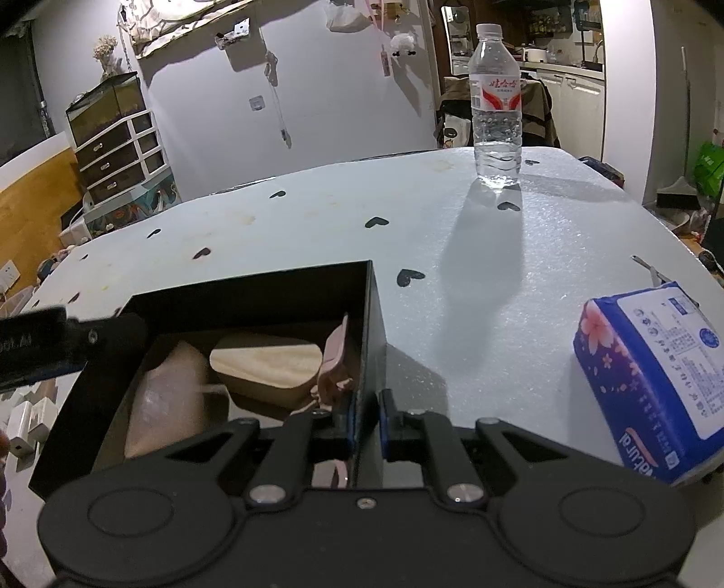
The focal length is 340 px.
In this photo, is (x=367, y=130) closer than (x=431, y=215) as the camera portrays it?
No

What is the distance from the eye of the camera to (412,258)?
311mm

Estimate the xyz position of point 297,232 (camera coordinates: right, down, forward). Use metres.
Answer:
(-0.087, -0.098, 0.392)

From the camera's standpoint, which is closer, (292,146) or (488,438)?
(488,438)

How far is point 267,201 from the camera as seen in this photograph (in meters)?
0.497

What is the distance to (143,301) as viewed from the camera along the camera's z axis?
0.221 meters

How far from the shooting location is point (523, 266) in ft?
0.905

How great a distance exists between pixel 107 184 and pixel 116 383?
4.304 feet

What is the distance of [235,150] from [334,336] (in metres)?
1.301

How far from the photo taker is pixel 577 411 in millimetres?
169

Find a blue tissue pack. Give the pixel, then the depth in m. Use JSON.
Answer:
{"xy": [655, 380], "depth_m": 0.116}

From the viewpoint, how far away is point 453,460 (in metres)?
0.066

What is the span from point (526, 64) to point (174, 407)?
9.886ft

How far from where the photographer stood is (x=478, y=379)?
20.2cm

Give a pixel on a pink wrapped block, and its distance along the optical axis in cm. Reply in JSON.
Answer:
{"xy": [167, 398], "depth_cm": 18.6}

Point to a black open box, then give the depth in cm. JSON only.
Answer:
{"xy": [272, 284], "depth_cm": 20.8}

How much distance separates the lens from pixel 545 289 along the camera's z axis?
0.819 ft

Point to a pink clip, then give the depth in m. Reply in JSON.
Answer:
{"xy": [335, 357], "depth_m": 0.181}

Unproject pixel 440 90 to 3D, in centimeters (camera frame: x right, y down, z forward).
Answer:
(26.9, -84.0, 104.6)

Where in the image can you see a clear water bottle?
(496, 103)

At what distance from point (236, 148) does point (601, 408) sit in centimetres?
141.9

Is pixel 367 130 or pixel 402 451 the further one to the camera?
pixel 367 130
